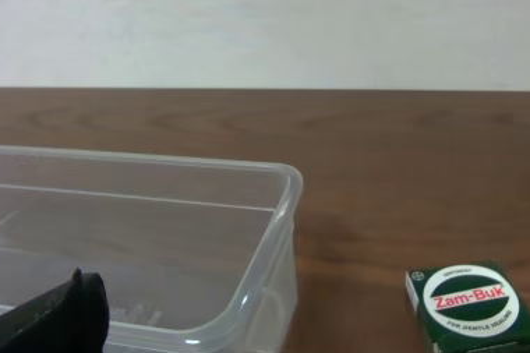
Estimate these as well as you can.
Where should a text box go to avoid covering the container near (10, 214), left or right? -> right
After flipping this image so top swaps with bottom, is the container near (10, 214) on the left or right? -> left
